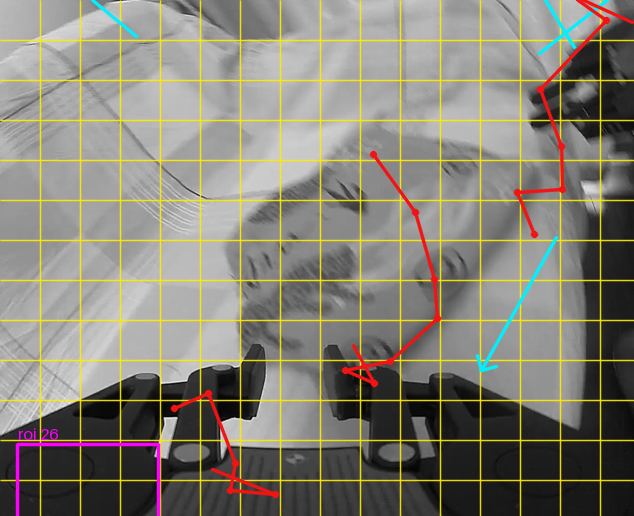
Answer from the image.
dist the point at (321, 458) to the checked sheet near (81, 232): 47.3 centimeters.
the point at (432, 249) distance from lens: 24.4 centimeters.
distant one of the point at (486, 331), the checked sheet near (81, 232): The checked sheet near (81, 232).
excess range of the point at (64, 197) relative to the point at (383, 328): 17.4 centimeters.
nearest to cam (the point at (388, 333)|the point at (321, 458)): The point at (321, 458).
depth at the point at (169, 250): 45.8 centimeters.
